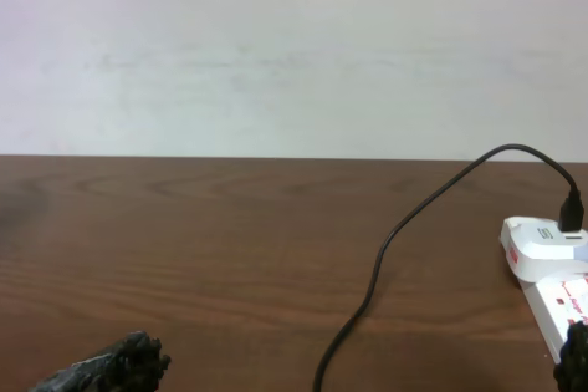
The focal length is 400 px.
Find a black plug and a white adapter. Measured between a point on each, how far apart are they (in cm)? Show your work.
Black plug: at (571, 215), depth ≈ 32.6 cm
White adapter: at (555, 259), depth ≈ 31.9 cm
Gap in the image plane ≈ 3.9 cm
Depth gap = 32.6 - 31.9 = 0.7 cm
Distance = √(gap in the image plane² + depth gap²) = √(3.9² + 0.7²) = 4.0 cm
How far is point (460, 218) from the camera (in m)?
0.46
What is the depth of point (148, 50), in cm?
56.1
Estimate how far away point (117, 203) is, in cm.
52.1
